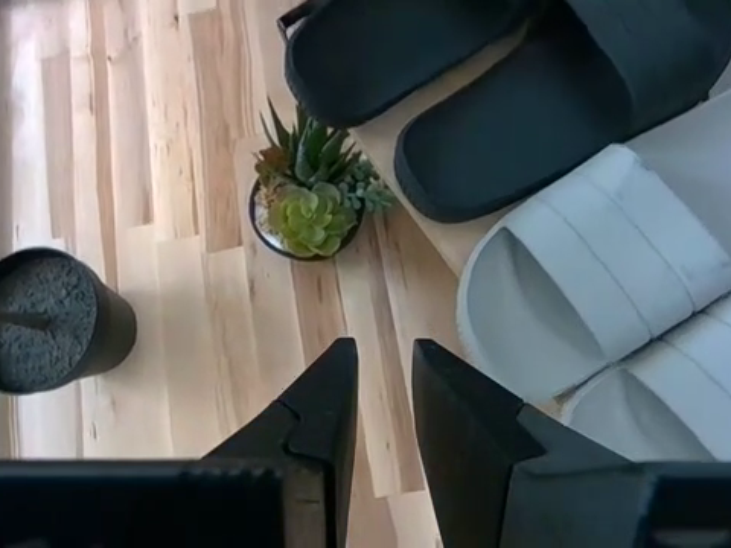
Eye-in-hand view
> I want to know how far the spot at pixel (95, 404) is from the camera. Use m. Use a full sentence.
The distance between the lens and the spot at pixel (95, 404) is 0.462 metres.
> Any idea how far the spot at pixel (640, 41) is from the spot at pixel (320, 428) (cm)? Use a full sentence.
The spot at pixel (320, 428) lies at a distance from the spot at pixel (640, 41) of about 29.8 centimetres.
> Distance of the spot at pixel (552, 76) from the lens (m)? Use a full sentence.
The depth of the spot at pixel (552, 76) is 0.295 metres.
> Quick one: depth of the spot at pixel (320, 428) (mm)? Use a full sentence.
The camera sees the spot at pixel (320, 428) at a depth of 65 millimetres.
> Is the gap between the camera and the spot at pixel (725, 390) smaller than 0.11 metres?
no
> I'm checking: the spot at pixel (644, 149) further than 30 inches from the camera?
no
